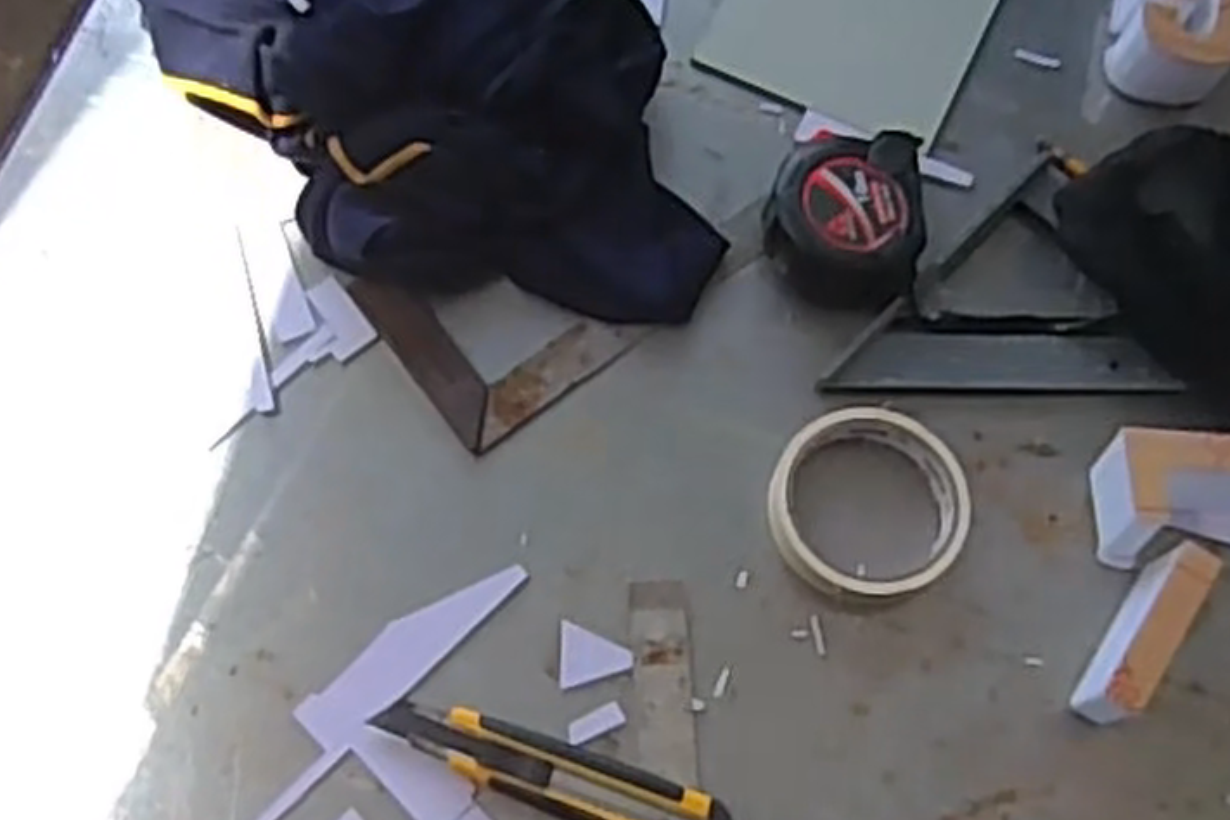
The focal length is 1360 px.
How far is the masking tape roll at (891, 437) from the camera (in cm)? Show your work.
Edge pixels: (765, 505), (972, 505)
True span ≈ 9.7 cm
Span in pixels = 972 − 765 = 207 px
Depth = focal length × true span / span in pixels = 1360 × 9.7 / 207 = 63.7 cm
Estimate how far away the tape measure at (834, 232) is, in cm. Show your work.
Edge pixels: (844, 135), (844, 310)
True span ≈ 8.9 cm
Span in pixels = 310 − 135 = 175 px
Depth = focal length × true span / span in pixels = 1360 × 8.9 / 175 = 69.2 cm
